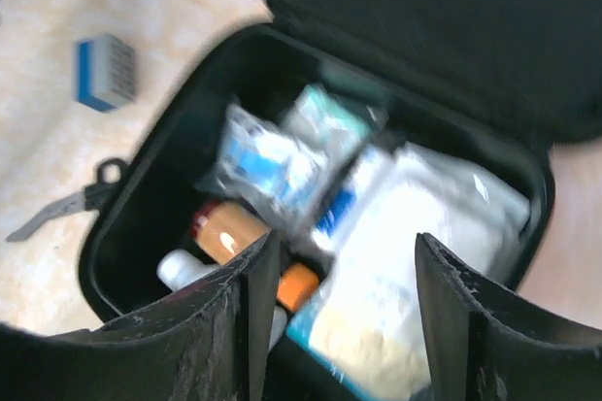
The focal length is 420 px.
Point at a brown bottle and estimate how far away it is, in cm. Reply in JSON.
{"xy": [228, 228], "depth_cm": 30.5}
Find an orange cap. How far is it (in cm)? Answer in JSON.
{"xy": [299, 279], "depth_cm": 29.3}
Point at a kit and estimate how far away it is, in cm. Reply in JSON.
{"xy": [499, 43], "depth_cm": 25.4}
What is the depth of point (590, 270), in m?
0.28
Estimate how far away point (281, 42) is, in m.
0.29
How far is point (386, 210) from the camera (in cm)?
27.8
